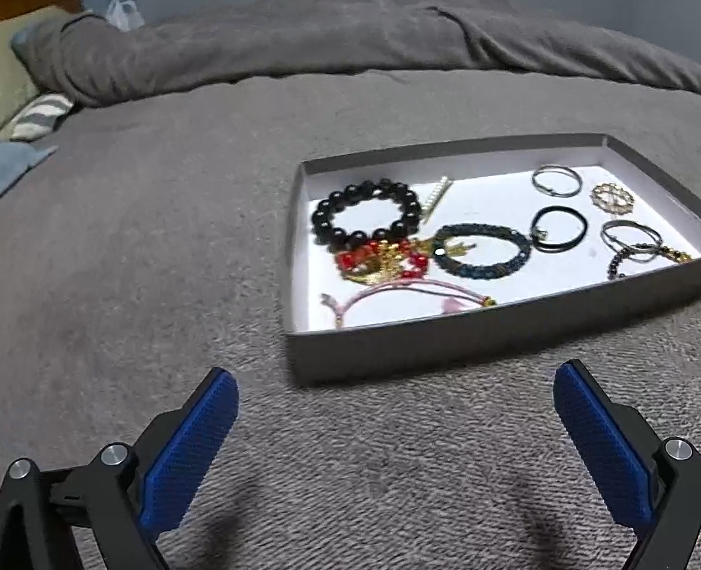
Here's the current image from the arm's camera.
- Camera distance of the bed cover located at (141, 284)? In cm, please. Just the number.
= 25.8
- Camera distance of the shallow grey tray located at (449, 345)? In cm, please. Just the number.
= 17.4
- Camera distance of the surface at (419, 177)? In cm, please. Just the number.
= 32.0
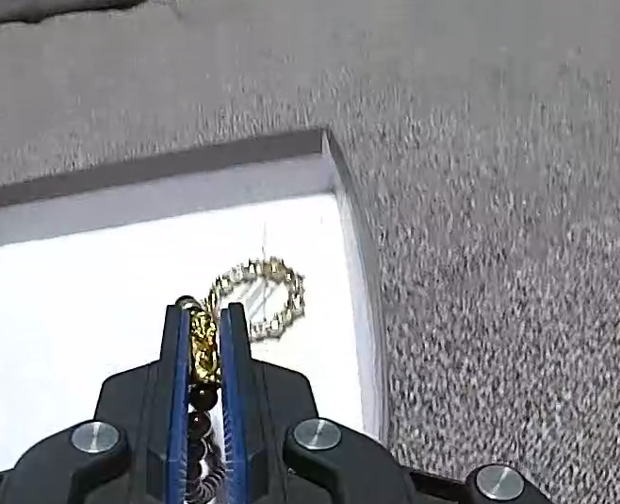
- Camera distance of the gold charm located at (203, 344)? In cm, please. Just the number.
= 11.8
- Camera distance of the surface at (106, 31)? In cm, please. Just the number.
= 56.8
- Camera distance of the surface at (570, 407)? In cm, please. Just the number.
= 16.8
